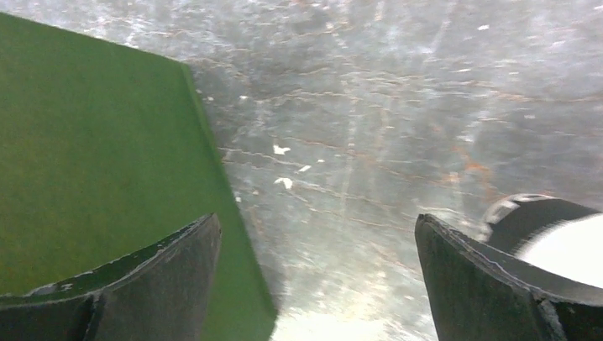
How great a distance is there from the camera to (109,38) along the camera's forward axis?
289 mm

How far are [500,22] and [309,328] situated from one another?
0.839ft

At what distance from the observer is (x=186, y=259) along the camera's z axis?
11.4cm

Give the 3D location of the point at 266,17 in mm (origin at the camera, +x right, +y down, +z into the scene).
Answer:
(-24, -106, 255)

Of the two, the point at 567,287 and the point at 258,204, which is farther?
the point at 258,204

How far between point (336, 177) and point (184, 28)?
0.510ft

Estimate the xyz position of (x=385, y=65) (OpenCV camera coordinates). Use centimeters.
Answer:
(5.6, -6.9, 24.0)

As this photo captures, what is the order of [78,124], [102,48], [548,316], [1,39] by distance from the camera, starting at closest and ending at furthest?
[548,316]
[1,39]
[78,124]
[102,48]

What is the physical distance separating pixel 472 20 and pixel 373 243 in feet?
0.528

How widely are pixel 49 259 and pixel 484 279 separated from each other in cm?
14.2

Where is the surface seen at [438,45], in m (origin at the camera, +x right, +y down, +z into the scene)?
(0.088, -0.080, 0.229)

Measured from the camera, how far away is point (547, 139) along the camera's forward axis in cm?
22.1

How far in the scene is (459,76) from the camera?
0.751 feet

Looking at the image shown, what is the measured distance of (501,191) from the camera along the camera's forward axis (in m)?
0.233

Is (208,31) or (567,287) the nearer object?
(567,287)

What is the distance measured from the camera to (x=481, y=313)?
8.7cm

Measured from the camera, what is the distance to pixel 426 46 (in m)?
0.231

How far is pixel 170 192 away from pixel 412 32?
0.179 m

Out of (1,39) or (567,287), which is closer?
(567,287)

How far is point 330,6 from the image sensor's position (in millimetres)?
243

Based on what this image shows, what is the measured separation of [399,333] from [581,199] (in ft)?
0.512

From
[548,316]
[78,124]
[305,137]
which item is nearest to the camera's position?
[548,316]

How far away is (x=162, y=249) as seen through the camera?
10.4 centimetres
